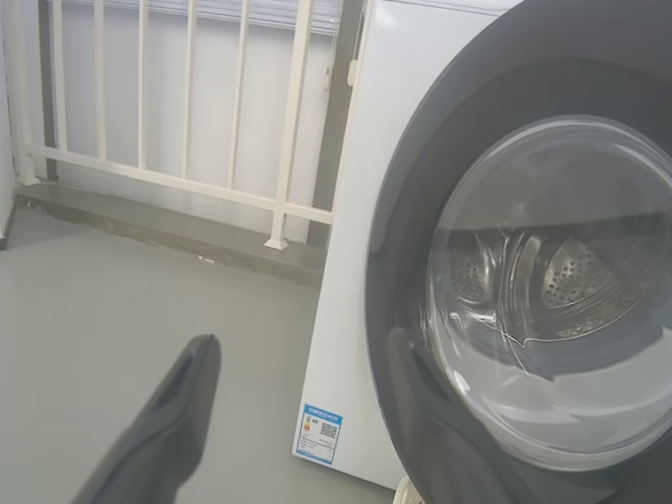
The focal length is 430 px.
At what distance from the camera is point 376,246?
58.1 centimetres

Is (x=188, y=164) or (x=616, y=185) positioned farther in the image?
(x=188, y=164)

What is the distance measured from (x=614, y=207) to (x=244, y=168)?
51.77 inches

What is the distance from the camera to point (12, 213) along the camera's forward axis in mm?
1664

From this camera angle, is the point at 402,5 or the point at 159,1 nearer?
the point at 402,5

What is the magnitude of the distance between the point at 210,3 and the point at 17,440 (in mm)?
1419

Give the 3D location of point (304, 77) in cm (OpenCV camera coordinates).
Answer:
(-10.6, -56.6, 149.1)

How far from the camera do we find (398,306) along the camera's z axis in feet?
1.942

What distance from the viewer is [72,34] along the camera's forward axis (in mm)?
1673

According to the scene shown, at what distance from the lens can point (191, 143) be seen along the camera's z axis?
5.470 feet

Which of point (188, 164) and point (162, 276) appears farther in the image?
point (188, 164)

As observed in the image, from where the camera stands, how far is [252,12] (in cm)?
148.9

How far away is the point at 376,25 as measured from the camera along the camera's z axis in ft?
1.759

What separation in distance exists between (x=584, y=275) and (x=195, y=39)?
1476 millimetres

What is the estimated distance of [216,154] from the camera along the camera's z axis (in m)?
1.655

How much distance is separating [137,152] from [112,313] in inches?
32.99

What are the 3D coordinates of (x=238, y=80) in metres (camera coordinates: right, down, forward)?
(-0.332, -0.579, 1.535)

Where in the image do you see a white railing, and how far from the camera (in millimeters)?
[192,89], 1607 millimeters
